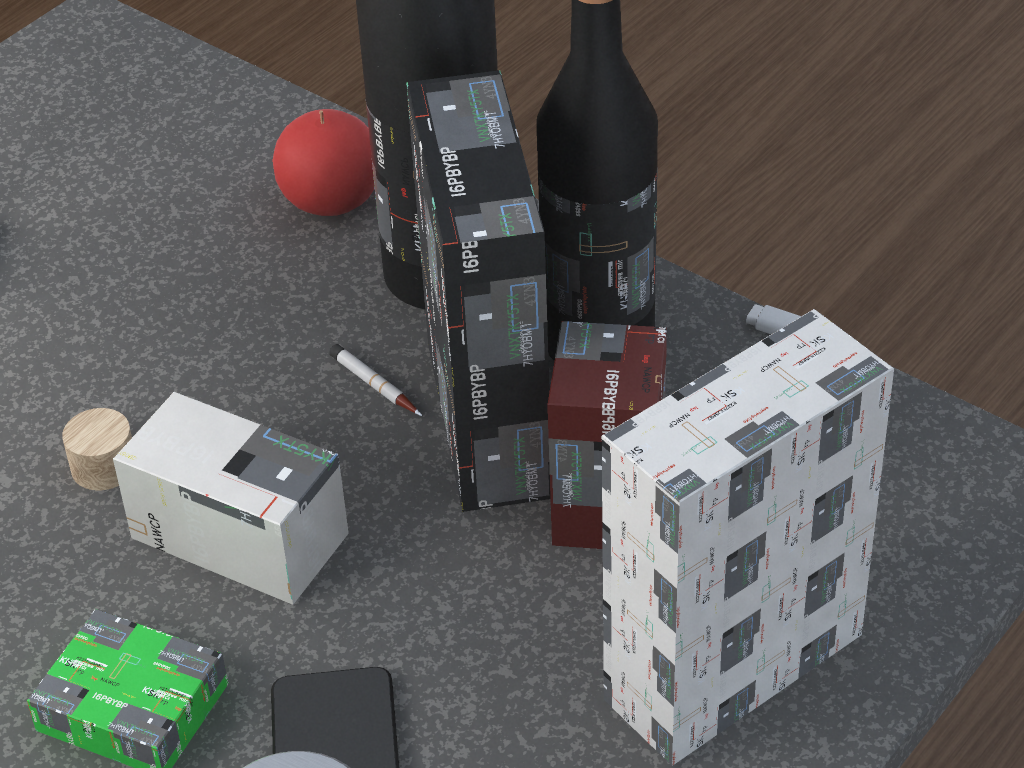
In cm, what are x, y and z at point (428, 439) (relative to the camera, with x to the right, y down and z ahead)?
(-5.5, 3.6, 143.8)

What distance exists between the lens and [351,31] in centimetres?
307.1

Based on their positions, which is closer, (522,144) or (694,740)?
(694,740)

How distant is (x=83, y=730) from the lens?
125.4 centimetres

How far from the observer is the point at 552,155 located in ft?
4.458

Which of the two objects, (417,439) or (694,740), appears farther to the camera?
(417,439)

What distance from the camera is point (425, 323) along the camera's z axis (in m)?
1.518

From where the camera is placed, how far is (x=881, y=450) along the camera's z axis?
3.922ft

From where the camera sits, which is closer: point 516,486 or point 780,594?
point 780,594

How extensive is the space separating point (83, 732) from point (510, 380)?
322 millimetres

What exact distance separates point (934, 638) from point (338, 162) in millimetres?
544

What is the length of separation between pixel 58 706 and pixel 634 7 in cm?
201.5

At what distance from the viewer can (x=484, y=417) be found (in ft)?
4.380

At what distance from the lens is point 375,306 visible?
1.532 m

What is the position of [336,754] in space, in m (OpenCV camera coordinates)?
(-0.100, 0.211, 1.251)

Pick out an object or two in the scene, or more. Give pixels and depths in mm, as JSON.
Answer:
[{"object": "box", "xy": [128, 692], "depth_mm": 1260}]

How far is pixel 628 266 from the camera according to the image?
55.60 inches

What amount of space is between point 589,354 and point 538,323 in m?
0.041
